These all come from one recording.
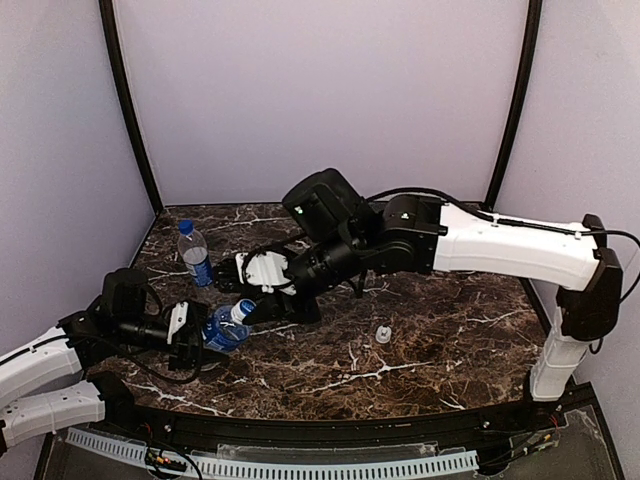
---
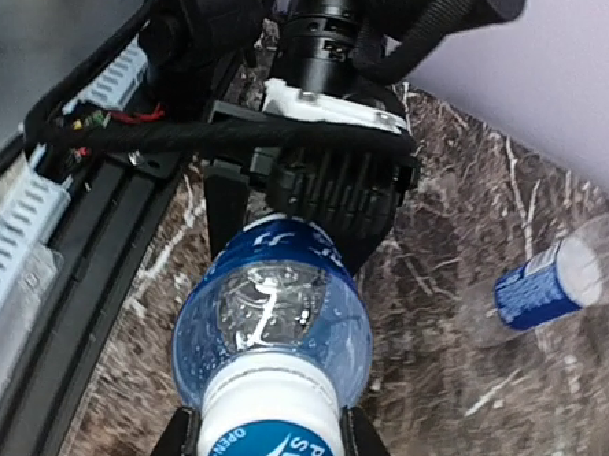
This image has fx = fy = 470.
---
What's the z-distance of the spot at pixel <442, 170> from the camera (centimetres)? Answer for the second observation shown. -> I'd say 51.2 cm.
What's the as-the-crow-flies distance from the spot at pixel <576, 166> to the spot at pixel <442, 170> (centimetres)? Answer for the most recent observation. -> I'd say 31.7 cm.
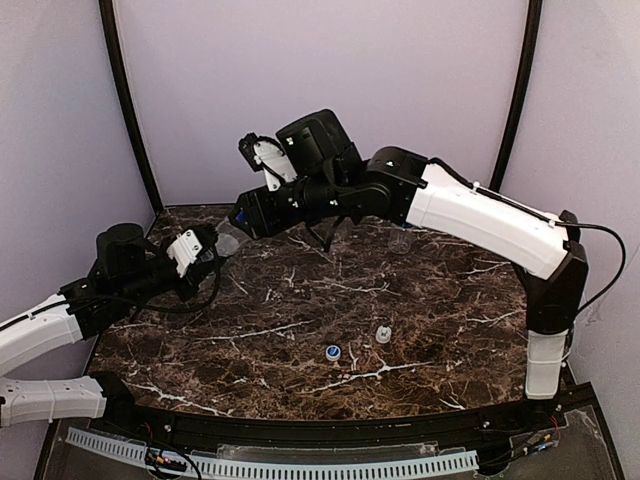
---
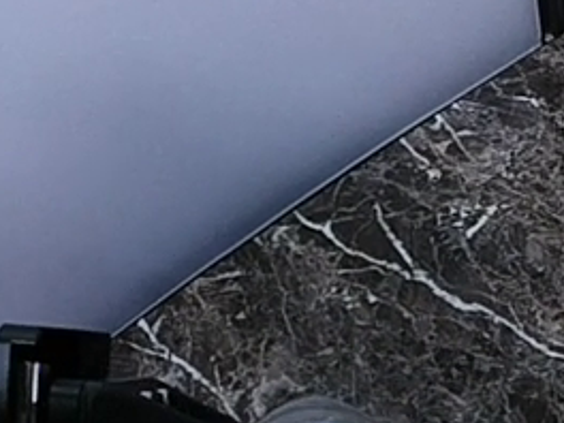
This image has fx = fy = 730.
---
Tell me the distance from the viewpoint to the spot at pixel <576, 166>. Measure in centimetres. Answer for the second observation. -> 65.9 cm from the camera.
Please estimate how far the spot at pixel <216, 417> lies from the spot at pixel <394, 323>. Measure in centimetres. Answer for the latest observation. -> Approximately 34.0 cm.
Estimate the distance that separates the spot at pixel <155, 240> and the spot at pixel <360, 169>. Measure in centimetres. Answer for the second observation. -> That's roughly 28.5 cm.
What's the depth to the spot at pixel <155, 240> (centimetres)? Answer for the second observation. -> I'd say 37.0 cm.
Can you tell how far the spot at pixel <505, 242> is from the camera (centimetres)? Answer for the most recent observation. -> Maybe 53.8 cm.
